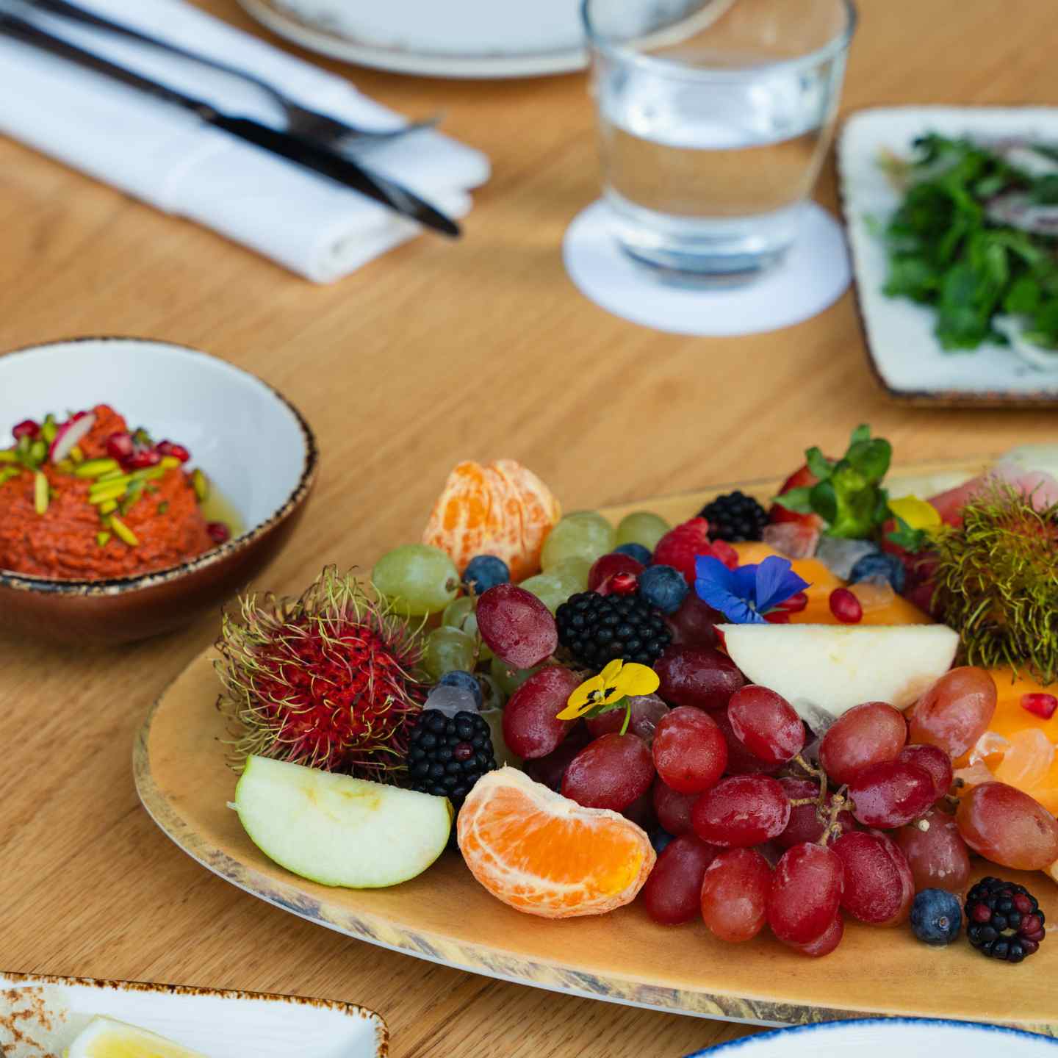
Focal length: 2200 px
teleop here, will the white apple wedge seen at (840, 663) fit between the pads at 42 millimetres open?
Yes
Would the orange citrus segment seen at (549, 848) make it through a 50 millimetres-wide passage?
Yes
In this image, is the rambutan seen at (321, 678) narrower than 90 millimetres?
Yes
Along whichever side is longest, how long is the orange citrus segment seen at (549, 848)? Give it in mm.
46 millimetres
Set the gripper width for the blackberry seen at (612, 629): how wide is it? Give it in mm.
19 millimetres
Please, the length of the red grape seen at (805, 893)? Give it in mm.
24 millimetres
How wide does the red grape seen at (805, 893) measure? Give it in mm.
17 millimetres
